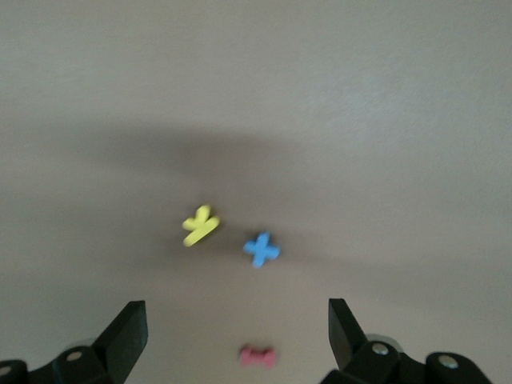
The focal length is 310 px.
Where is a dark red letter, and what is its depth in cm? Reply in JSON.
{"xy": [258, 355], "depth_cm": 29.4}
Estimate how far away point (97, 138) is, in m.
0.263
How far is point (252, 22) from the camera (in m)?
0.235
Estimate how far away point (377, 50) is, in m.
0.234
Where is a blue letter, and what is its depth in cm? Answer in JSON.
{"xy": [262, 249], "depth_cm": 26.7}
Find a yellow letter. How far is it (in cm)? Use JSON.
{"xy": [201, 226], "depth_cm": 26.5}
